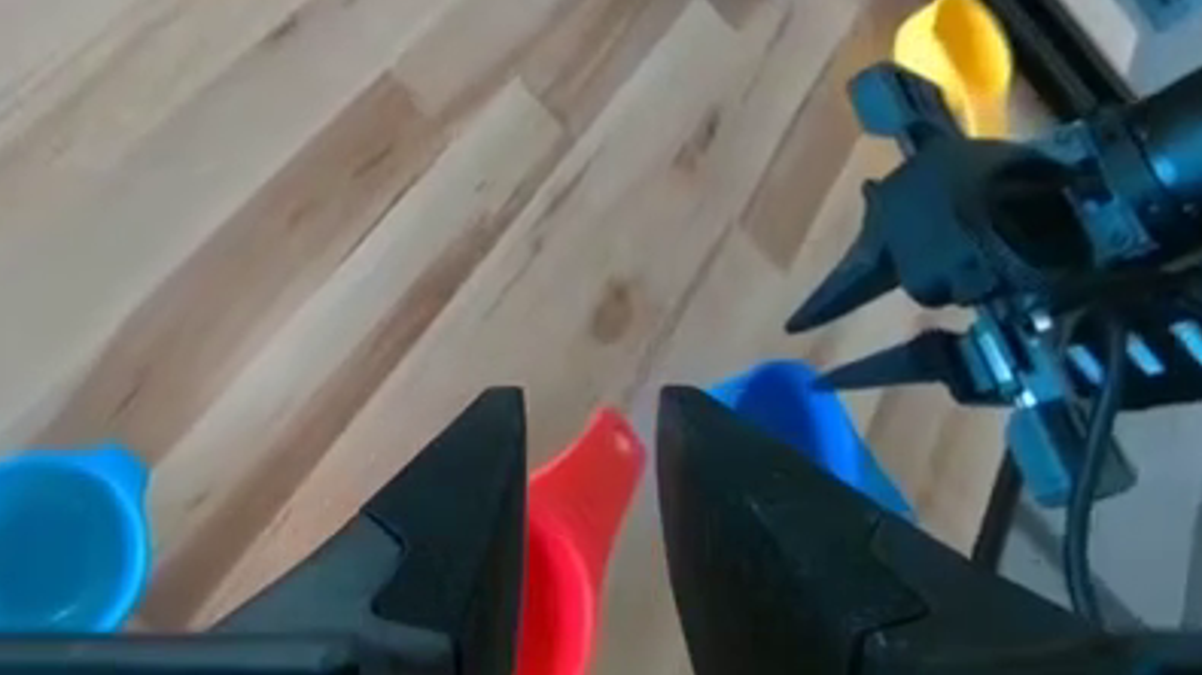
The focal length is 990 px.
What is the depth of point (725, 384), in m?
0.442
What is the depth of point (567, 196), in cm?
46.8
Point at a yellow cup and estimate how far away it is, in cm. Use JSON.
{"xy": [953, 53], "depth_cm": 62.4}
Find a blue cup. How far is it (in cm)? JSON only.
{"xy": [34, 554], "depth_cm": 31.1}
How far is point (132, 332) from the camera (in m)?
0.352
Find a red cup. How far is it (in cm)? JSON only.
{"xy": [582, 484], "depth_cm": 36.0}
